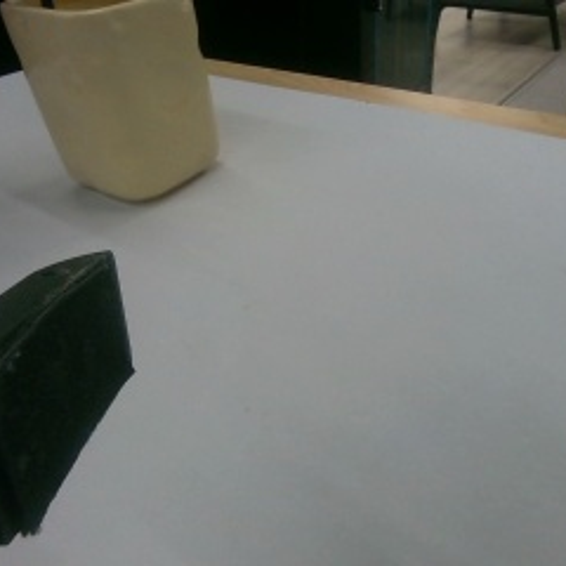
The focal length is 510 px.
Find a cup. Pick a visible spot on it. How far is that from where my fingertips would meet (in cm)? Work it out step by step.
Where the fingertips would meet: pixel (381, 312), depth ~ 11.2 cm
Cup: pixel (119, 93), depth ~ 27.5 cm
Forward = object depth - fingertip depth = 27.5 - 11.2 = 16.3 cm
Right of the fingertips ~ -12.8 cm
Down from the fingertips ~ -10.9 cm
Straight-line distance = sqrt(forward**2 + right**2 + down**2) = sqrt(16.3**2 + (-12.8)**2 + (-10.9)**2) = 23.4 cm
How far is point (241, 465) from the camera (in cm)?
17.7
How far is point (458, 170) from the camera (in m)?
0.343
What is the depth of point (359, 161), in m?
0.361
